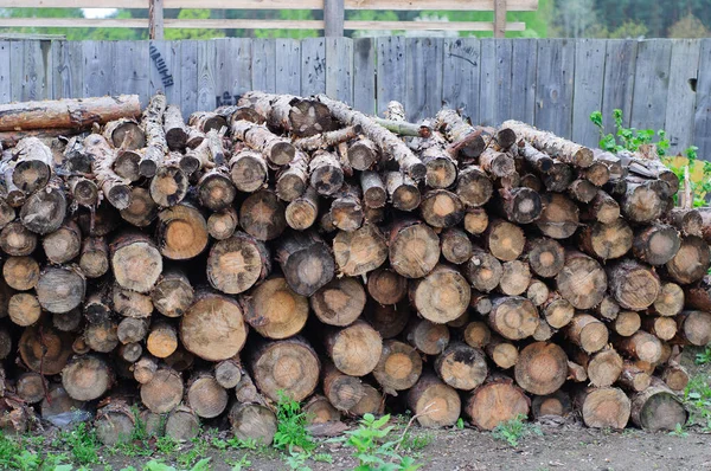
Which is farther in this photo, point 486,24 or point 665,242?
point 486,24

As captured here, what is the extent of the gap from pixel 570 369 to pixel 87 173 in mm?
3165

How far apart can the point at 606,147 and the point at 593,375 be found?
2.47 meters

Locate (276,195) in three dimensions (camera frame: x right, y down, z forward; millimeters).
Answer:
(-453, -228, 5449)

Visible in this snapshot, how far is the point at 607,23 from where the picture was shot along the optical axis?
2842 centimetres

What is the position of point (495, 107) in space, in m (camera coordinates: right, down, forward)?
(1.32, -1.21, 8.91)

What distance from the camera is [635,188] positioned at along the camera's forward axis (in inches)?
225

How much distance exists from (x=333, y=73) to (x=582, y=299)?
3.84 m

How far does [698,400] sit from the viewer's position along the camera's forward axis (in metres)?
6.27

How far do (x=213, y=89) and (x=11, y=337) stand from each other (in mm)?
3569

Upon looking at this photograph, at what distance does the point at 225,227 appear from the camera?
5.35 m

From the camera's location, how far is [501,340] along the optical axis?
19.2 feet

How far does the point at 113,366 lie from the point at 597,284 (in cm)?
297

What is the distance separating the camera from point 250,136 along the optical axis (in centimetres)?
617

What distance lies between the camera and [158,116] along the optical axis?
24.1ft

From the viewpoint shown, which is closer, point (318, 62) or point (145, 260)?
point (145, 260)

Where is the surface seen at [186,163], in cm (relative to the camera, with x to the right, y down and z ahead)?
(-94, -40, 529)

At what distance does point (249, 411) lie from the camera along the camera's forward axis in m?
5.51

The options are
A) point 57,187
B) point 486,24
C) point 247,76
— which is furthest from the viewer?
point 486,24

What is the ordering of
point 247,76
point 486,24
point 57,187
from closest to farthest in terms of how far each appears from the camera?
point 57,187, point 247,76, point 486,24

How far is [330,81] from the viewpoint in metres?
8.73

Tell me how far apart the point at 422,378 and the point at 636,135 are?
3403 millimetres
